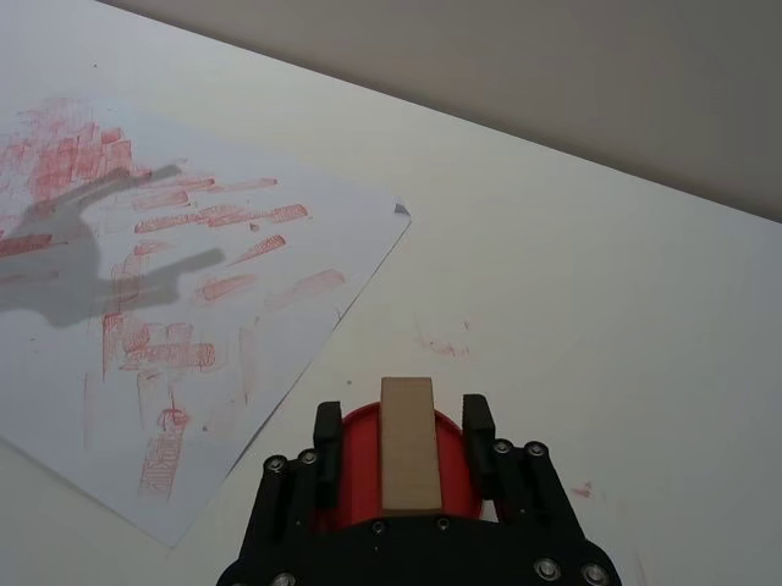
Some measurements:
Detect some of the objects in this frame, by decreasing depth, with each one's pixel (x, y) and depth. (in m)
- white paper sheet: [165, 285], 0.248 m
- wooden block: [408, 444], 0.136 m

